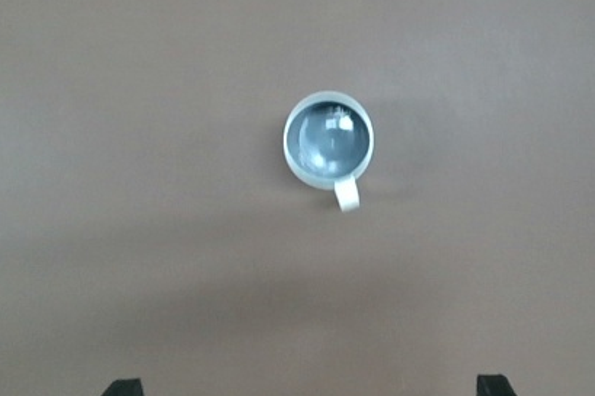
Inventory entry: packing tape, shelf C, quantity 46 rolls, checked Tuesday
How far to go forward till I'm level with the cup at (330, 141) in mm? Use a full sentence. The axial distance from the jaws to the cup at (330, 141) is 419 mm.
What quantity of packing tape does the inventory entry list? 46 rolls
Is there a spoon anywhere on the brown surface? No, there isn't.
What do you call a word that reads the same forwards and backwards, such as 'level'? A word that reads the same both ways is called a palindrome.
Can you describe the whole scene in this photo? A white mug with a grey-blue interior sits on a plain brownish surface, seen from above. Its handle points toward the bottom of the photo, and two dark gripper tips show at the bottom edge. Soft shadows fall across the otherwise empty surface.
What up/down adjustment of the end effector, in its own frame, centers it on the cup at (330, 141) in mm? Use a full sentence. Relative to where the jaws point in the wrist view, the cup at (330, 141) is 52 mm up.
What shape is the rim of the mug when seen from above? The rim is round, close to a circle.
